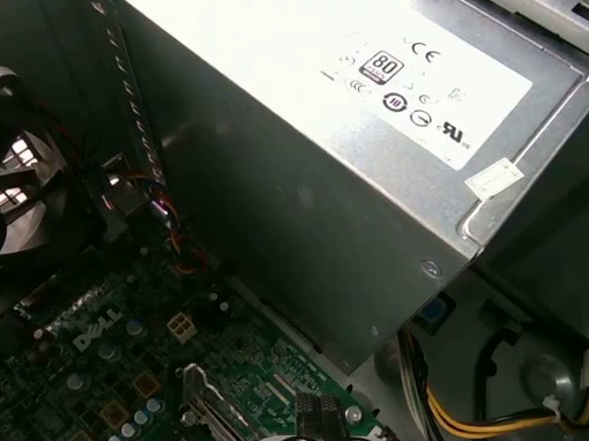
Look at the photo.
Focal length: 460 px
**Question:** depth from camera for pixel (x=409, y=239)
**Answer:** 116 mm

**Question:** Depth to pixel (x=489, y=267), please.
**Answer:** 257 mm

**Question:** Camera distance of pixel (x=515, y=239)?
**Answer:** 229 mm

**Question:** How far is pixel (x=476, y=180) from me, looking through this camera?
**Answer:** 115 mm

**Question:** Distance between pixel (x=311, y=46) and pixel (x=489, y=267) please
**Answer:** 180 mm

